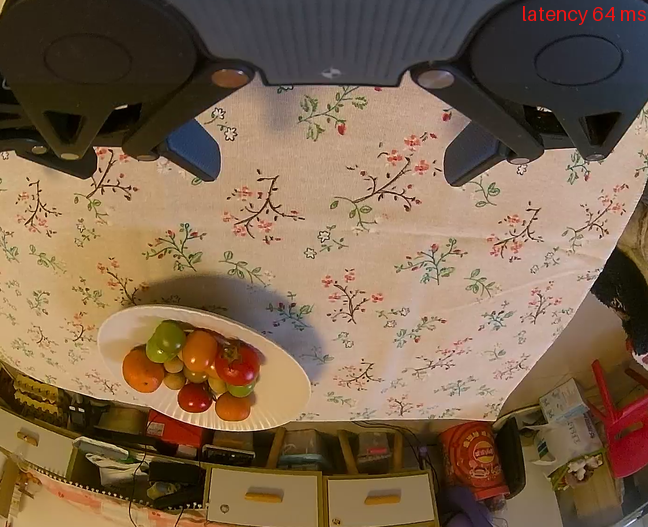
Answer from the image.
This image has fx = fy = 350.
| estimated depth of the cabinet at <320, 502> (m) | 0.95 |
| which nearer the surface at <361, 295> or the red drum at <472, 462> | surface at <361, 295> |
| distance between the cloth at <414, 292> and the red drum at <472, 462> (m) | 1.22 |
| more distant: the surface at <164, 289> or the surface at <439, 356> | surface at <439, 356> |
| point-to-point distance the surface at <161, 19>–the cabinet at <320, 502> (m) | 1.23 |
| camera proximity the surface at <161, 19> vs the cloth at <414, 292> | surface at <161, 19> |
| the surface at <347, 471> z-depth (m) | 1.09 |
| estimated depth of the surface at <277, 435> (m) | 1.16 |
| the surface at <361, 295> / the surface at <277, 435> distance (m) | 1.07 |
